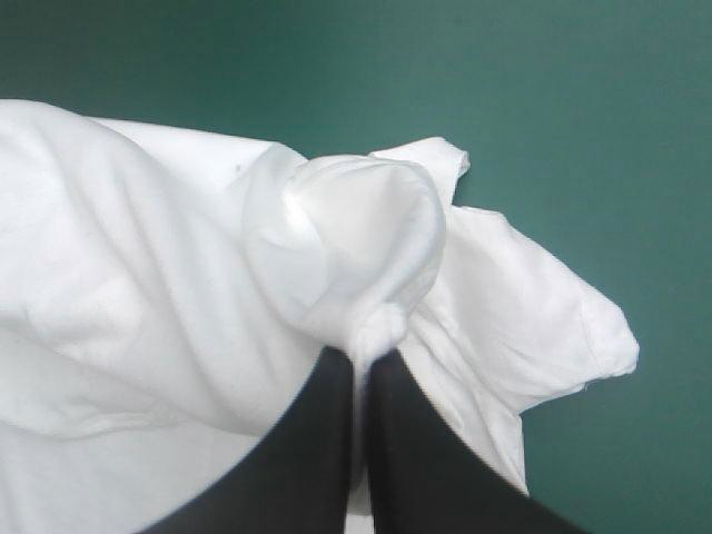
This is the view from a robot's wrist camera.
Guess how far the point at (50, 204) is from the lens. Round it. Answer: 21 centimetres.
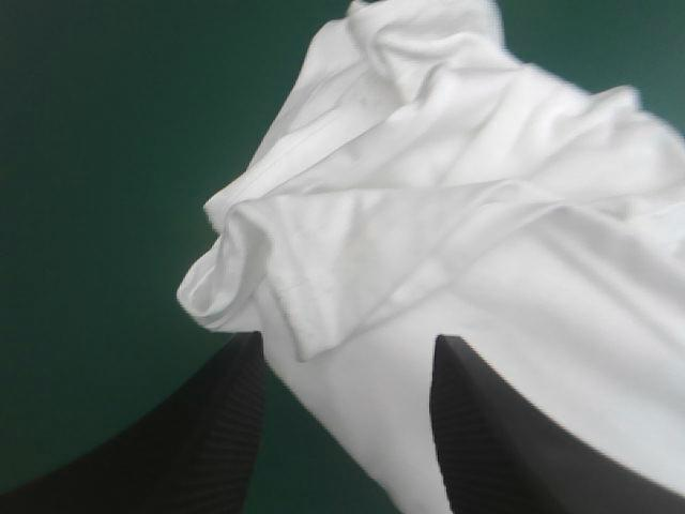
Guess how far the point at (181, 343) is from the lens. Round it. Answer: 27 centimetres.
